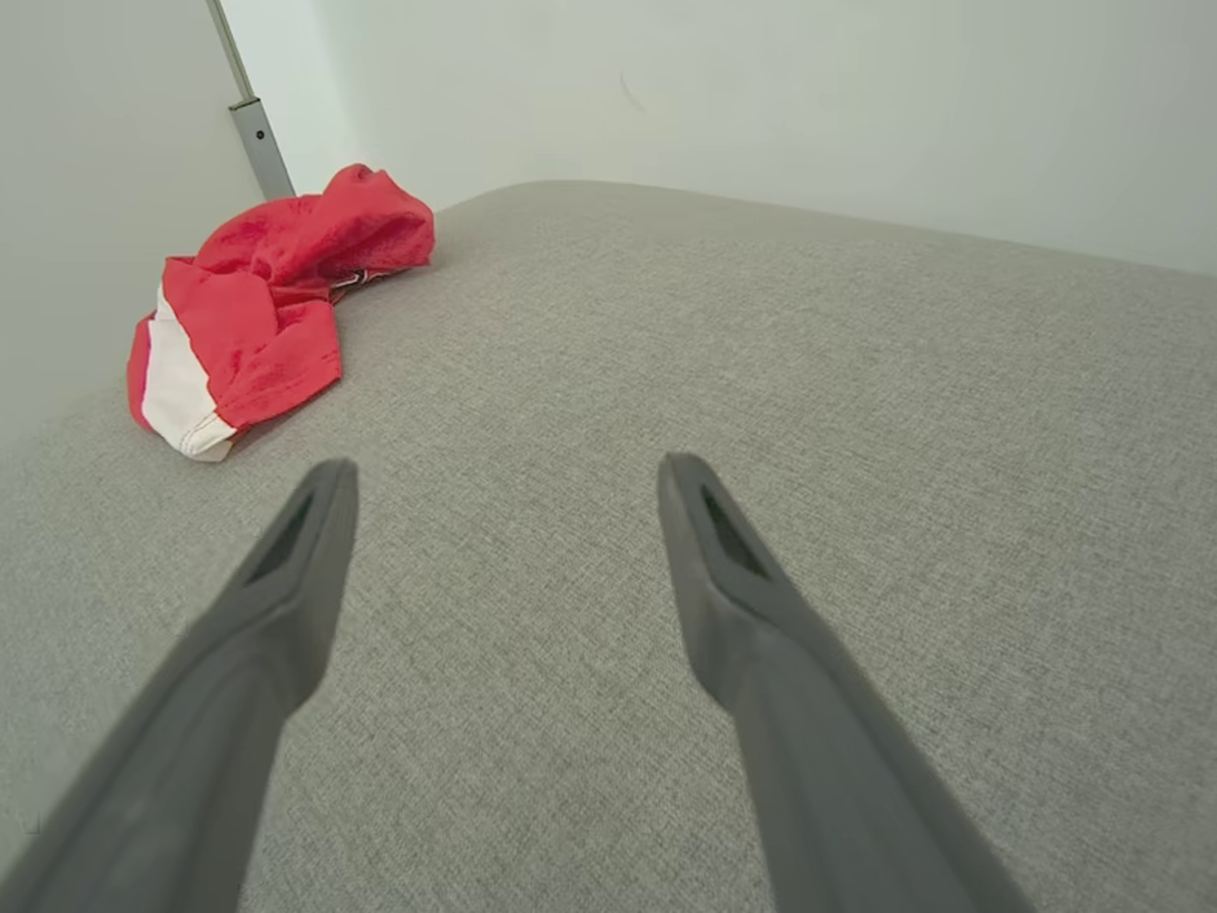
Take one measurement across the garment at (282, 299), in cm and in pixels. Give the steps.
Actual size ≈ 20.0 cm
Edge pixels: (130, 402), (423, 205)
Size in pixels = sqrt((423 - 130)^2 + (402 - 205)^2) = 353 px
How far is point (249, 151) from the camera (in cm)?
101.8
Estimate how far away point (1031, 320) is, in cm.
29.0
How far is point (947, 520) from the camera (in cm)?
21.6
